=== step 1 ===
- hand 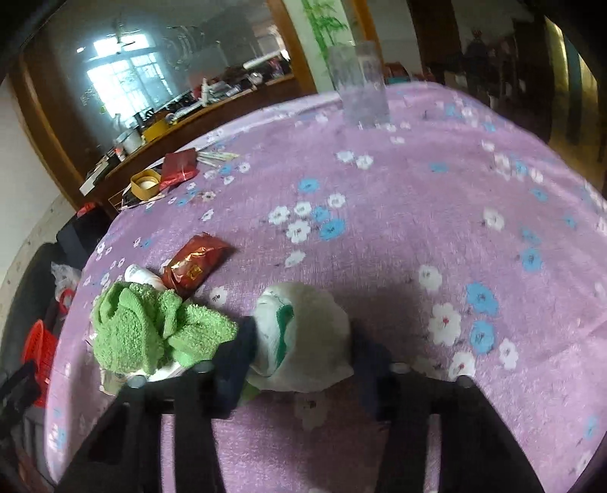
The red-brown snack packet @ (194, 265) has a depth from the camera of 18.8 centimetres.
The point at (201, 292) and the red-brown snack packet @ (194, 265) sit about 2.5 centimetres from each other.
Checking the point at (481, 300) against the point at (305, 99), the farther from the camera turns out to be the point at (305, 99).
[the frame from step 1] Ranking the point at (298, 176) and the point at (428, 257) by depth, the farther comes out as the point at (298, 176).
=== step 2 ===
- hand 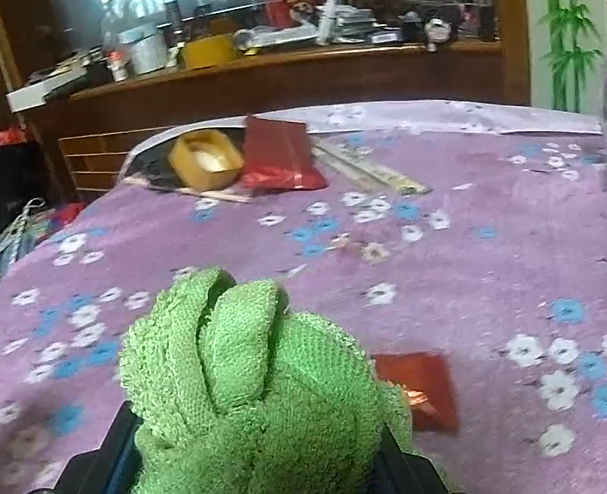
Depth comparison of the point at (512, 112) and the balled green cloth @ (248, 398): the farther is the point at (512, 112).
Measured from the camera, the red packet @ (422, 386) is 20.5 centimetres away.
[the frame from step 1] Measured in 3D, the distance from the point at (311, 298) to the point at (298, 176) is 20.7 centimetres.
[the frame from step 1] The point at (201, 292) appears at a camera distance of 19.6 centimetres.
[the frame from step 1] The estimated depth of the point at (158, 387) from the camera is 6.3 centimetres.
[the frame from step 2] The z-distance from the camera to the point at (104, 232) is 43.8 centimetres.
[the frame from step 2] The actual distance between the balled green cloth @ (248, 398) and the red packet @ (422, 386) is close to 13.7 centimetres.
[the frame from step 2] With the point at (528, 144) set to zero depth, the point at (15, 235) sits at 49.7 centimetres.
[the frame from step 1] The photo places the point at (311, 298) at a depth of 10.6 centimetres.
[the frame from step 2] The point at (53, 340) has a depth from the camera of 30.8 centimetres.
